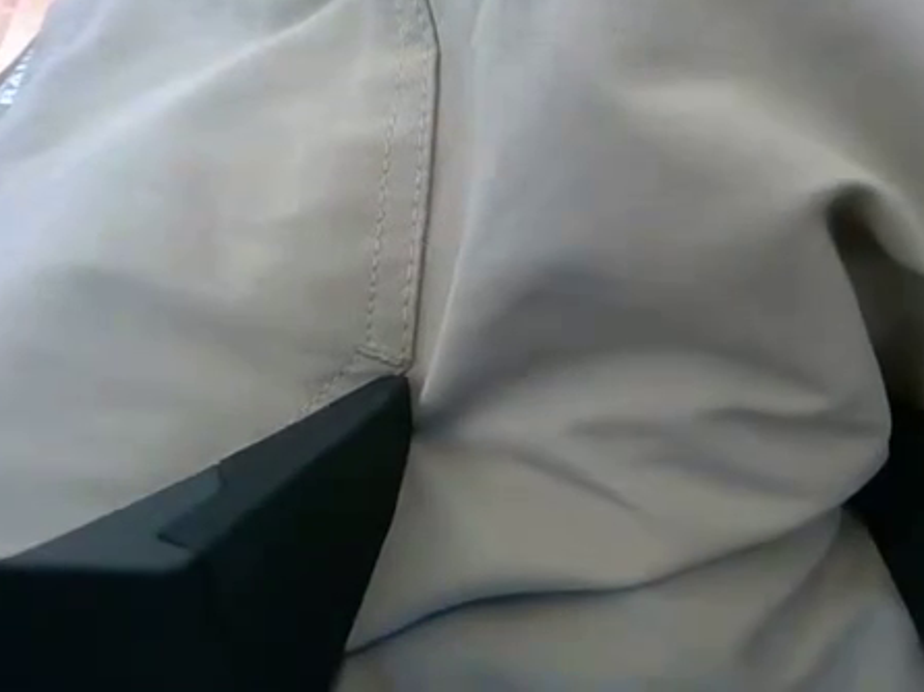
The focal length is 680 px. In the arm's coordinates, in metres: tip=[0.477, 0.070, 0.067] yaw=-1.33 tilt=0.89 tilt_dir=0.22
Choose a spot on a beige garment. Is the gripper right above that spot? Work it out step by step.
Beige garment: at (622, 257)
Where the gripper would land: (625, 435)
Gap right in the image ≈ -0.004 m
Gap up in the image ≈ 0.009 m
Image right, in the arm's axes = (cos(yaw), sin(yaw)) = (cos(-1.33), sin(-1.33)) = (0.238, -0.971)
Image up, in the arm's axes = (-sin(yaw), cos(yaw)) = (0.971, 0.238)
Move = gap right · image right + gap up · image up = -0.004 · (0.238, -0.971) + 0.009 · (0.971, 0.238) = (0.008, 0.006) m
New position = tip + move = (0.477, 0.070) + (0.008, 0.006) = (0.485, 0.076) m
Distance to move = √(0.008² + 0.006²) = 0.010 m
Lined up (within 0.02 m)? 0.010 < 0.02, so yes
